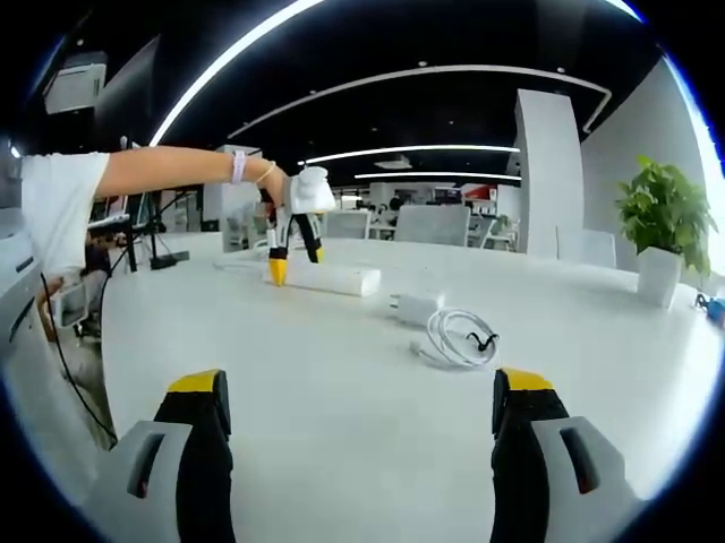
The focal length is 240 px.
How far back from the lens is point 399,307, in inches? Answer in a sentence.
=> Along the camera's viewing axis, point 399,307 is 10.7 inches out.
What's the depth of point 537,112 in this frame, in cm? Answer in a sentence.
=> The camera is separated from point 537,112 by 181.9 centimetres.
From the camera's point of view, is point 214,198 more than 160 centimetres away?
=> yes
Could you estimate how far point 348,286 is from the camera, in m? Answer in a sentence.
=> Point 348,286 sits 0.371 metres from the camera.
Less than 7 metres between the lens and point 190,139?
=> yes
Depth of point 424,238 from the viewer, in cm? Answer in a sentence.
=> In this image, the depth of point 424,238 is roughly 137.0 centimetres.
